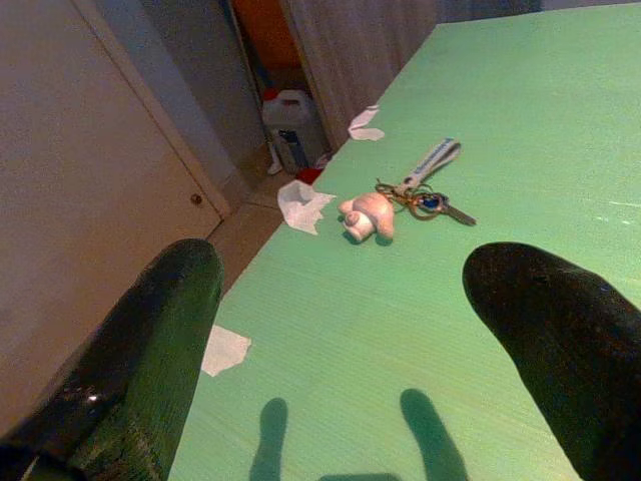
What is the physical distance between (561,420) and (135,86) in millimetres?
1009

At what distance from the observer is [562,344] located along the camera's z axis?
71mm

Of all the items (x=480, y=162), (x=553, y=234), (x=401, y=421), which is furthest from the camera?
(x=480, y=162)

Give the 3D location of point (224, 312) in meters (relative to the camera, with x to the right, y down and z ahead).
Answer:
(-0.065, 0.053, 0.283)

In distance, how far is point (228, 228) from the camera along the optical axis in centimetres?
111.8

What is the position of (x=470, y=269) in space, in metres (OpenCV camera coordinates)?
(0.038, 0.008, 0.101)

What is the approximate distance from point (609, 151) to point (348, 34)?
2.110ft

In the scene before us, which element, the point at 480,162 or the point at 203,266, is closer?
the point at 203,266

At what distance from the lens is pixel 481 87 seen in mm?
378

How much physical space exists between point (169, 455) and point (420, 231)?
0.226 meters

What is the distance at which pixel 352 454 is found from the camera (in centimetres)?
19.4

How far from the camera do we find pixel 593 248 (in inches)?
8.93

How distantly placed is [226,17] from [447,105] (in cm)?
83.9

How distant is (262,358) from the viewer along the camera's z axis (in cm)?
24.9

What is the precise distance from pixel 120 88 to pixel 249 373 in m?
0.849

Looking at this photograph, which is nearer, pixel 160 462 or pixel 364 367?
pixel 160 462

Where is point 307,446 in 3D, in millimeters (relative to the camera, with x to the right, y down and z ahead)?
(-5, 105, 203)

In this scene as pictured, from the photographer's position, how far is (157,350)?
6.6 centimetres

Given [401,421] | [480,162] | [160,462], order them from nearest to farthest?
1. [160,462]
2. [401,421]
3. [480,162]

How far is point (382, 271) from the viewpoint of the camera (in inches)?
10.34

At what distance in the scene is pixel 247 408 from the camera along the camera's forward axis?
0.751ft

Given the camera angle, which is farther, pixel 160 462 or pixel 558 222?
pixel 558 222

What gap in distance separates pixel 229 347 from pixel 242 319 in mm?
21
